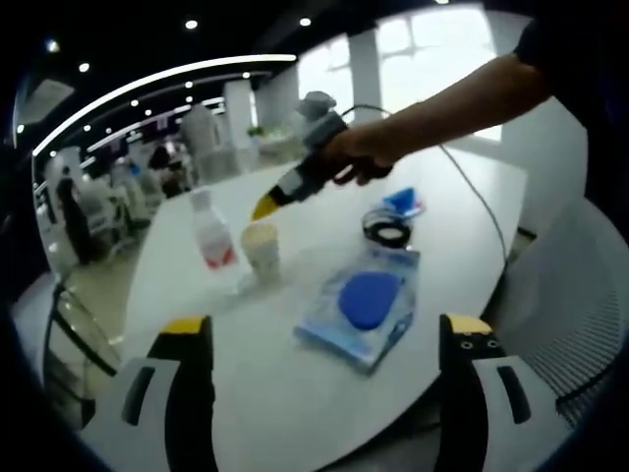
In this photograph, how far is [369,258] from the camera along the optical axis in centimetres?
35.7

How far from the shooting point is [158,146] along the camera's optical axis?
216.0cm

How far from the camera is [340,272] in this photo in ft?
1.078

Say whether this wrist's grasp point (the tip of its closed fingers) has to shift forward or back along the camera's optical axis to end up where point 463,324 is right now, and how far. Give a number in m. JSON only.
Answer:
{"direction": "back", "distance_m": 0.044}

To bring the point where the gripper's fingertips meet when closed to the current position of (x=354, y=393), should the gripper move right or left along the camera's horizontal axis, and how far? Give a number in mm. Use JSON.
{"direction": "right", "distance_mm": 36}

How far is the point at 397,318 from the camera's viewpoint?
0.248 meters

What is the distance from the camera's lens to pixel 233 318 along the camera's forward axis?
270 mm

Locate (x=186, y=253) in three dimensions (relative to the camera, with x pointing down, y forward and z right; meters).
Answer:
(0.053, 0.430, -0.334)

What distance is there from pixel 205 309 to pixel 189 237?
0.998 ft

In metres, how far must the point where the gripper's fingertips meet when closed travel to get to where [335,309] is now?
0.153

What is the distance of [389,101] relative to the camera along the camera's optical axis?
2.471 meters

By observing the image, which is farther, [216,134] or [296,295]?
[216,134]

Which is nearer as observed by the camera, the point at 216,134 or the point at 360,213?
the point at 360,213

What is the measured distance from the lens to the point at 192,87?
142.89 inches

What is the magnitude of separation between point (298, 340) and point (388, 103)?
10.381 feet

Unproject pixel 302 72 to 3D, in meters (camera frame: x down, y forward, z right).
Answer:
(-3.536, 3.632, -0.460)

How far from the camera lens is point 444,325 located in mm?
87

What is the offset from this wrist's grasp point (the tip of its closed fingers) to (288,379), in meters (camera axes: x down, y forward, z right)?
(0.116, 0.067, -0.036)

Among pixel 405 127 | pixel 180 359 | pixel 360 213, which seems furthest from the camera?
pixel 360 213

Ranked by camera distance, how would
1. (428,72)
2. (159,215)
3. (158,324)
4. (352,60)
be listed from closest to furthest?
(158,324)
(159,215)
(428,72)
(352,60)

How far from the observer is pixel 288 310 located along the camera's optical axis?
28.5 cm

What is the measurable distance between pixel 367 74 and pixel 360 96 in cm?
42.0

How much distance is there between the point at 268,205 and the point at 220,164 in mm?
1979

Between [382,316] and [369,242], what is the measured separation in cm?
19.3

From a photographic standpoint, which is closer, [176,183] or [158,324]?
[158,324]

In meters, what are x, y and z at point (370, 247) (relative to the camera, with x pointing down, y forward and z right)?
(0.031, 0.407, 0.094)

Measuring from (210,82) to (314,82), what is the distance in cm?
294.2
